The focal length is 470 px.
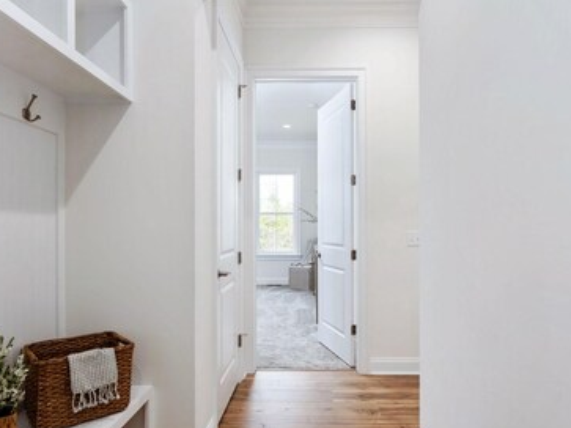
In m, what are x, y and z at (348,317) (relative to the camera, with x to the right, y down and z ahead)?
(0.50, 0.82, 3.66)

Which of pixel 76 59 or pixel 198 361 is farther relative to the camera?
pixel 198 361

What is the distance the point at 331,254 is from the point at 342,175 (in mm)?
689

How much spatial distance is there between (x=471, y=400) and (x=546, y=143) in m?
0.90

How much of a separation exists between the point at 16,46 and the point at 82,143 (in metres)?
0.66

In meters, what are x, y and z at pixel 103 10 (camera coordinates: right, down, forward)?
(-0.77, -0.86, 2.07)

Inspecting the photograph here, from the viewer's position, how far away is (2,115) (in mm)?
1663

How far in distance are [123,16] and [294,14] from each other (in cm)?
176

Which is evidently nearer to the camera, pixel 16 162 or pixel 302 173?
pixel 16 162

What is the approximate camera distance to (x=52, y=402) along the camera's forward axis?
161 cm

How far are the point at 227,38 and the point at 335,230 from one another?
1.77 metres

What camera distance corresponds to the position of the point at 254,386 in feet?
10.5

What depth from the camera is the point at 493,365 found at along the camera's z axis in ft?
4.32

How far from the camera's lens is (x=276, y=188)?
9.01m

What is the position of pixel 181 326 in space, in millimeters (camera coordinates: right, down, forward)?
(-449, 492, 2048)

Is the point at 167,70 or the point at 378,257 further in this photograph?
the point at 378,257

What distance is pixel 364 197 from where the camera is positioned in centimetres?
351

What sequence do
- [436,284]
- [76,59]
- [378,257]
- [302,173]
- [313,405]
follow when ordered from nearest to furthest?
[76,59] < [436,284] < [313,405] < [378,257] < [302,173]

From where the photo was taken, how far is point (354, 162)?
3610 mm

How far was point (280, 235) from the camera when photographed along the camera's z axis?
9.01 m

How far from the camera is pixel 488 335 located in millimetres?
1354

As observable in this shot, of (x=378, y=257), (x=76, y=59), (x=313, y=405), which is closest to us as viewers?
(x=76, y=59)

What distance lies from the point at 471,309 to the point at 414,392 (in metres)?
1.79
